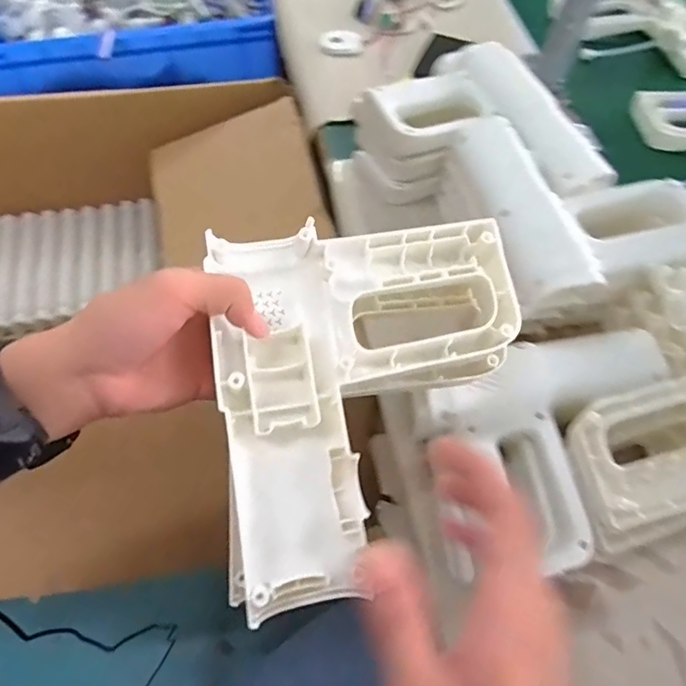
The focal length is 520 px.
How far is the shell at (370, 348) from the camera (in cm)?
29.5
